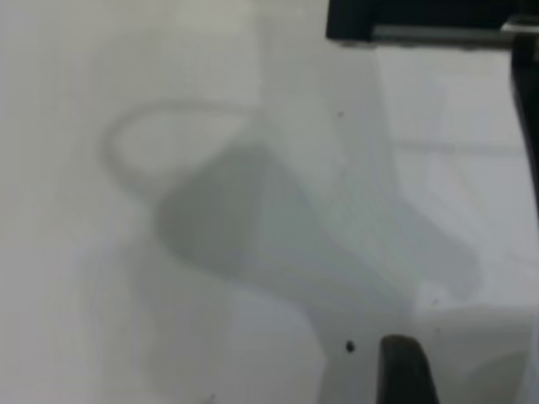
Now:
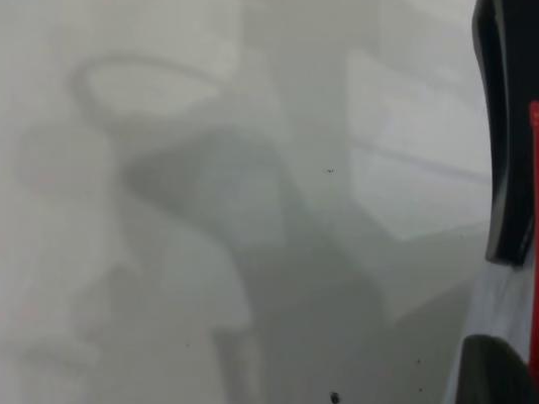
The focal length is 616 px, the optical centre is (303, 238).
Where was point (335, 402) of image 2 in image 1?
[350, 350]
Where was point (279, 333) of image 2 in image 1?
[294, 289]
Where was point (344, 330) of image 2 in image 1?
[360, 279]
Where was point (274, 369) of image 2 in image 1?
[290, 324]
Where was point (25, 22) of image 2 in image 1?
[21, 4]
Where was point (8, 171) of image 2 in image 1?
[22, 161]
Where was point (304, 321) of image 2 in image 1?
[319, 275]
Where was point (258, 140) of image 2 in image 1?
[264, 93]
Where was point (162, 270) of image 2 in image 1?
[176, 240]
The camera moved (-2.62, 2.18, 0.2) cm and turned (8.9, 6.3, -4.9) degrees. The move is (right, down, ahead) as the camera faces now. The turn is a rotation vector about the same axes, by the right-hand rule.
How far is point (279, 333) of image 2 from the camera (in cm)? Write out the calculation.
Same point in image 1: (294, 289)
Lens distortion: small
Corrected for the turn = (294, 289) rotated by (-8.9, -6.3, 4.9) degrees = (216, 384)
Parallax in x = 216 - 279 = -63 px
Pixels from centre = 216 - 303 = -87 px
Depth = (focal length · move right - pixels from centre · move ahead) / parallax = (616 · (-2.62) - (-87) · 0.2) / (-63) = (-1613.92 - (-17.4)) / (-63) = -1596.52 / (-63) = 25.3 cm
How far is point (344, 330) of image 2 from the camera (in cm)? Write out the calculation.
Same point in image 1: (360, 279)
Lens distortion: small
Corrected for the turn = (360, 279) rotated by (-8.9, -6.3, 4.9) degrees = (285, 378)
Parallax in x = 285 - 344 = -59 px
Pixels from centre = 285 - 303 = -18 px
Depth = (focal length · move right - pixels from centre · move ahead) / parallax = (616 · (-2.62) - (-18) · 0.2) / (-59) = (-1613.92 - (-3.6)) / (-59) = -1610.32 / (-59) = 27.3 cm
